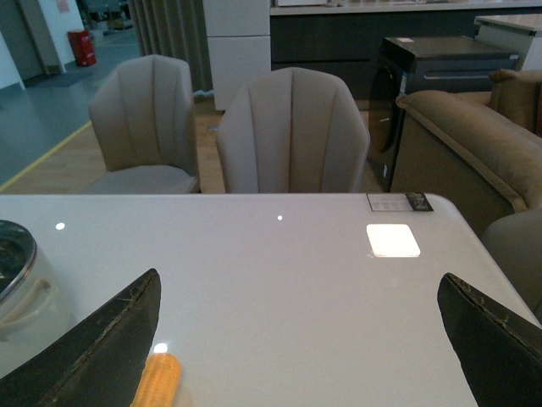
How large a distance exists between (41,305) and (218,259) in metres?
0.301

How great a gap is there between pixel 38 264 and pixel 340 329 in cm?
41.9

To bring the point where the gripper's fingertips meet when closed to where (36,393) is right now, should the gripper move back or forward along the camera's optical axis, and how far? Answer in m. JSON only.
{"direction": "back", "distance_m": 0.042}

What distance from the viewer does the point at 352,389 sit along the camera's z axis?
43.0 cm

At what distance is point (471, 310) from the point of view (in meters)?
0.085

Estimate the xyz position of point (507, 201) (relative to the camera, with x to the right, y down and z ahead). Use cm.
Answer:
(66.3, -1.7, 93.7)

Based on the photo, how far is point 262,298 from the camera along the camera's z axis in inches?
22.07

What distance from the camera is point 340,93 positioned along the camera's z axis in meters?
0.978

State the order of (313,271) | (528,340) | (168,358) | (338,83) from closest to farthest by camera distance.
(528,340) → (168,358) → (313,271) → (338,83)

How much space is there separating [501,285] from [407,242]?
17.1 centimetres

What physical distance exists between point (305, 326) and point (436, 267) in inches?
11.18

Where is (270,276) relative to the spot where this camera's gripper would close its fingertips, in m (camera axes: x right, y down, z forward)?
(-0.009, 0.101, 0.503)

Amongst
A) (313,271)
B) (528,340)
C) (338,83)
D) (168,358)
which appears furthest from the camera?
(338,83)

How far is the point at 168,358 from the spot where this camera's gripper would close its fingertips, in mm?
377

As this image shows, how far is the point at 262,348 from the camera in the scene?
0.477 meters

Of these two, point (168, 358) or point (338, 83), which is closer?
point (168, 358)

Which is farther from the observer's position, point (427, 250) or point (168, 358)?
point (427, 250)

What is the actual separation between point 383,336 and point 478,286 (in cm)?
21.7

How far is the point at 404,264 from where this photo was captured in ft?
2.052

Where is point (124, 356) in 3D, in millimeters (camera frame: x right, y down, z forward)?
(-35, 35, 79)

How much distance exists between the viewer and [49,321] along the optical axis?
16.21 inches

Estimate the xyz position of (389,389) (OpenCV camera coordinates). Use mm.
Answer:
(151, 233, 429)

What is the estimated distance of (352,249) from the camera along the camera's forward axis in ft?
2.168

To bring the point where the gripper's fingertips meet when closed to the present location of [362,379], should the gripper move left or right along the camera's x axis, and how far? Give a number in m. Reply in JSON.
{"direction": "right", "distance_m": 0.111}

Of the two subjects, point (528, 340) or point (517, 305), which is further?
point (517, 305)

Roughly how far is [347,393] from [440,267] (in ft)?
1.036

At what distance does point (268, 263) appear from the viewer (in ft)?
2.081
